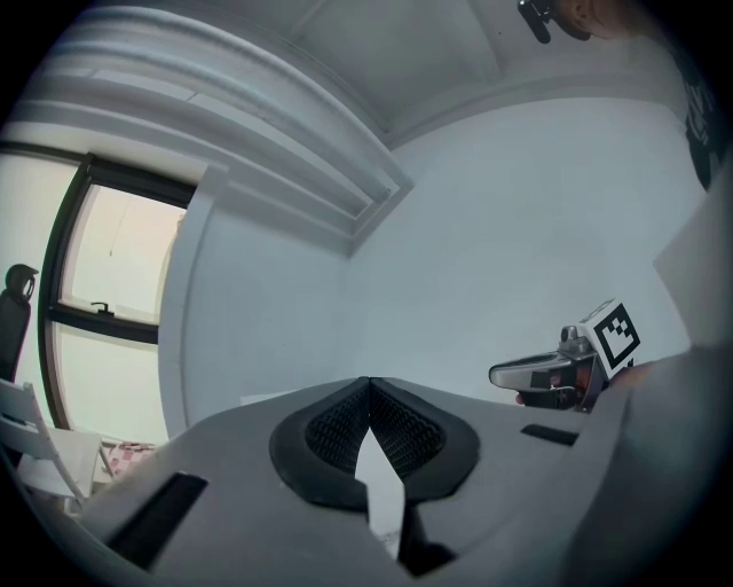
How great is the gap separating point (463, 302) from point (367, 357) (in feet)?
2.03

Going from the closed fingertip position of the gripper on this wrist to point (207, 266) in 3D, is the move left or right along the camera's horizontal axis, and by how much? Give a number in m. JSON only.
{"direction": "left", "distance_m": 0.751}

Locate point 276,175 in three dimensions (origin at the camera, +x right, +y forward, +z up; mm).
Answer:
(-548, 864, 710)

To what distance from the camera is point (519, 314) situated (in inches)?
20.54

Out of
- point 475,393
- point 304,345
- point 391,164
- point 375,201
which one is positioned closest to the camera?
point 475,393

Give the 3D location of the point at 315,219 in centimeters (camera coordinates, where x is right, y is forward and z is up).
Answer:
(-34.3, 108.7, 49.1)

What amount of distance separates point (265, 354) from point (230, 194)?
0.88m

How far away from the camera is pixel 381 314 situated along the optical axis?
3.203ft

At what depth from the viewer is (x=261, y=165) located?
2.568 ft

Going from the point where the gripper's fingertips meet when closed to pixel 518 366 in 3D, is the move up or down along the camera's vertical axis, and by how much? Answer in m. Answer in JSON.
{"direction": "down", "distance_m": 0.035}

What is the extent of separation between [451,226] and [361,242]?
2.132 ft

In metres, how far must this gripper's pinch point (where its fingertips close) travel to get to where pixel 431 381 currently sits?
0.75

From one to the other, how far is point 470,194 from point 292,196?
3.340ft

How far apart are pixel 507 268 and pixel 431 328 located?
418mm

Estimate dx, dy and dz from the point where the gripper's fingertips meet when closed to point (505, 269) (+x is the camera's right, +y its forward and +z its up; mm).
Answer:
(553, 473, 144)

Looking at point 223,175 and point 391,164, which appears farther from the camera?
point 391,164

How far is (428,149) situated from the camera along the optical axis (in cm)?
94.7

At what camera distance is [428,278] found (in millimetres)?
820

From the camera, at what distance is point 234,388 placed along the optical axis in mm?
695

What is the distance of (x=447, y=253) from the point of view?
77.5cm

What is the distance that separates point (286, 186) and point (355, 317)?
3.113 feet

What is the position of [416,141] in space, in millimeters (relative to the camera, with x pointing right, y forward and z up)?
(380, 1041, 1153)

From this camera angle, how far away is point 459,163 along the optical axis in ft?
2.57

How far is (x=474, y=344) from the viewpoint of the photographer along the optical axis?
0.62 metres

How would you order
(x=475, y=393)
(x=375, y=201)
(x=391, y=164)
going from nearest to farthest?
(x=475, y=393), (x=391, y=164), (x=375, y=201)

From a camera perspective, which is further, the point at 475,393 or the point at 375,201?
the point at 375,201

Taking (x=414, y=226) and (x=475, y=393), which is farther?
(x=414, y=226)
